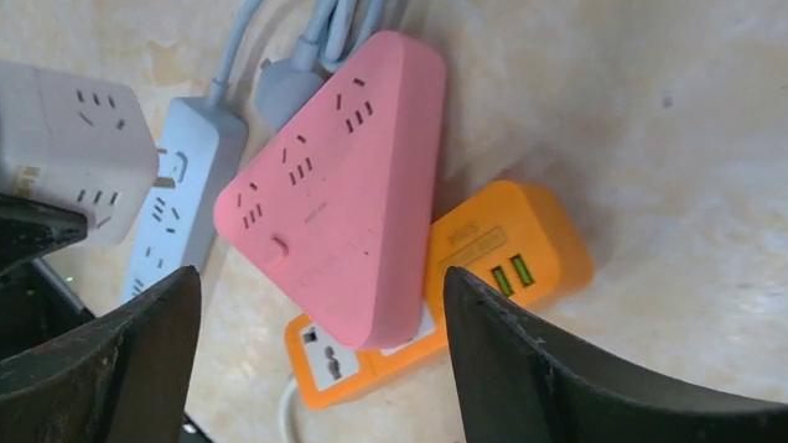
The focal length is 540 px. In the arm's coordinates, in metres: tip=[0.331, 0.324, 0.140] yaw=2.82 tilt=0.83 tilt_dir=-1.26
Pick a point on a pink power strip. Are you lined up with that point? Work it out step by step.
Pink power strip: at (321, 209)
Going straight down, the gripper lands at: (450, 206)
Error right in the picture ≈ -0.054 m
Error up in the picture ≈ -0.005 m
Picture right, in the arm's axes = (cos(yaw), sin(yaw)) = (cos(2.82), sin(2.82)) = (-0.949, 0.316)
Picture up, in the arm's axes = (-sin(yaw), cos(yaw)) = (-0.316, -0.949)
Move = error right × picture right + error up × picture up = -0.054 × (-0.949, 0.316) + (-0.005) × (-0.316, -0.949) = (0.053, -0.012) m
New position = tip + move = (0.331, 0.324) + (0.053, -0.012) = (0.384, 0.312) m
Length of the move = √(0.053² + (-0.012)²) = 0.054 m
Lined up (within 0.02 m)? 0.054 ≥ 0.02, so no
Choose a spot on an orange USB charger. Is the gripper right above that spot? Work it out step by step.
Orange USB charger: at (507, 236)
Going straight down, the gripper lands at: (450, 206)
Error right in the picture ≈ 0.026 m
Error up in the picture ≈ -0.008 m
Picture right, in the arm's axes = (cos(yaw), sin(yaw)) = (cos(2.82), sin(2.82)) = (-0.949, 0.316)
Picture up, in the arm's axes = (-sin(yaw), cos(yaw)) = (-0.316, -0.949)
Move = error right × picture right + error up × picture up = 0.026 × (-0.949, 0.316) + (-0.008) × (-0.316, -0.949) = (-0.022, 0.016) m
New position = tip + move = (0.331, 0.324) + (-0.022, 0.016) = (0.309, 0.340) m
Length of the move = √((-0.022)² + 0.016²) = 0.027 m
Lined up (within 0.02 m)? 0.027 ≥ 0.02, so no
